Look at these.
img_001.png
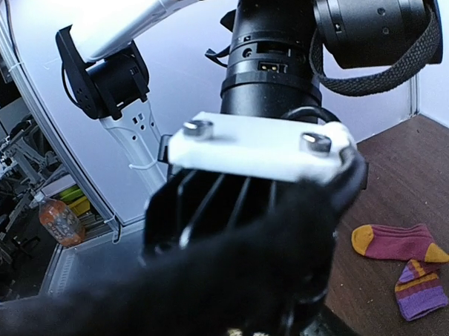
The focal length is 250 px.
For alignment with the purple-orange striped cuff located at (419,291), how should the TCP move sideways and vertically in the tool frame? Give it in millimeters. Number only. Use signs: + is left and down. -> -309, 187
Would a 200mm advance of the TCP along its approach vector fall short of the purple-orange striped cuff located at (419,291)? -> Nope
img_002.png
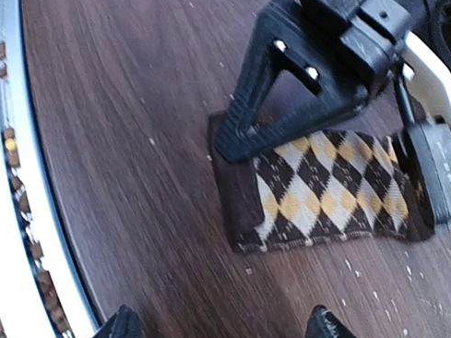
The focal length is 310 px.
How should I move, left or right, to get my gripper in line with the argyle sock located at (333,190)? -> right
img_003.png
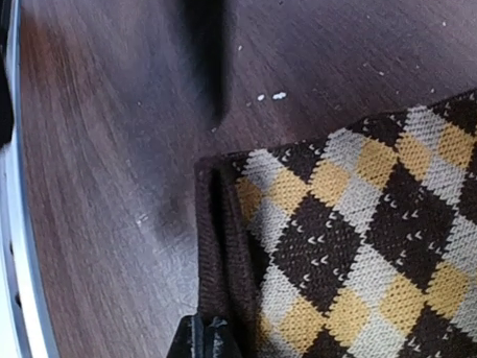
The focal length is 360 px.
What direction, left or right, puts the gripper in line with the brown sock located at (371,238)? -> right
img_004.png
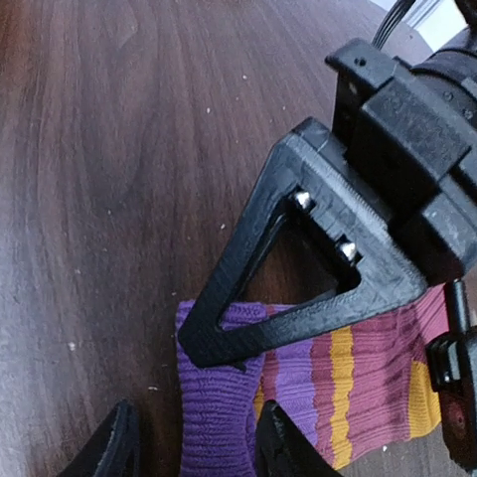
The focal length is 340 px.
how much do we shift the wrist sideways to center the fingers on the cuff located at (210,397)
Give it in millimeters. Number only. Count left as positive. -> -5
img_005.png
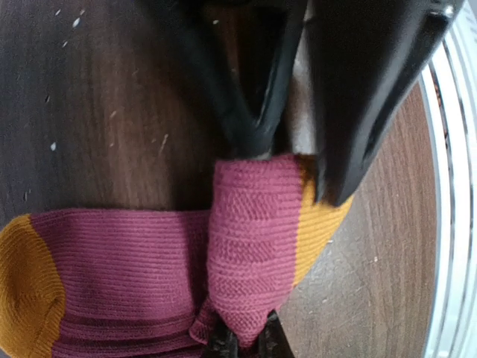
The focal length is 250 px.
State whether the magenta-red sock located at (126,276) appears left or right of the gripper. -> left
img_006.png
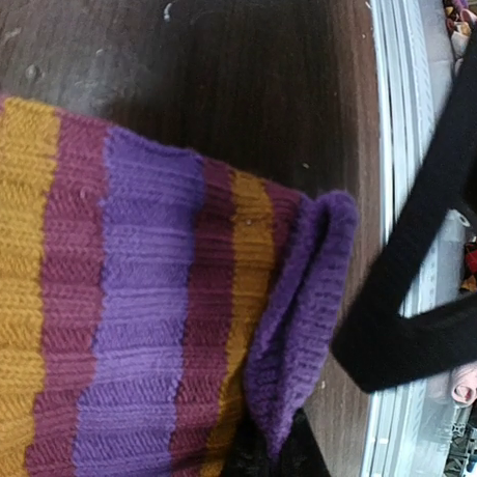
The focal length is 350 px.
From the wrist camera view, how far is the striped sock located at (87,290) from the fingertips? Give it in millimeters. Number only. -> 68
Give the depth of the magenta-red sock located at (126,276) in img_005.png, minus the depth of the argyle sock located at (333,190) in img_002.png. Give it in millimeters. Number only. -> -97
